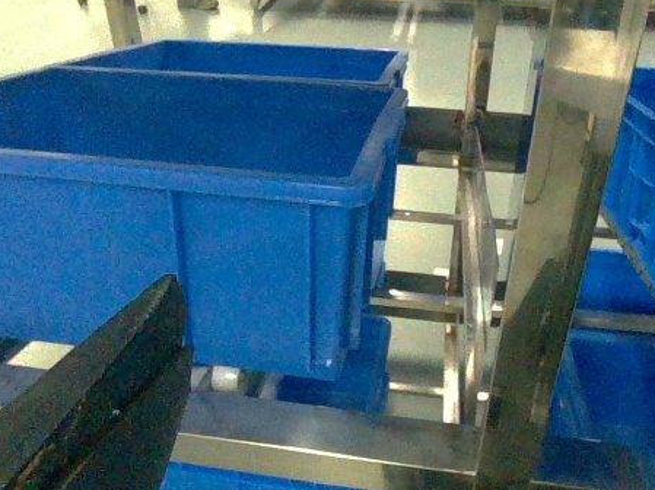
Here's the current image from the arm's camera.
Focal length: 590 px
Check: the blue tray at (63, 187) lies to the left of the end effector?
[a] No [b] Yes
[b]

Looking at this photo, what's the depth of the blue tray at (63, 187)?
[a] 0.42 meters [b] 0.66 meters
[a]

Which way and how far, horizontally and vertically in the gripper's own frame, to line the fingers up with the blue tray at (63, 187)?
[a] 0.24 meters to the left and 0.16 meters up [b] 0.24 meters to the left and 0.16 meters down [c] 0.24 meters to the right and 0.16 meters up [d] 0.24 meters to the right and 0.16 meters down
[b]

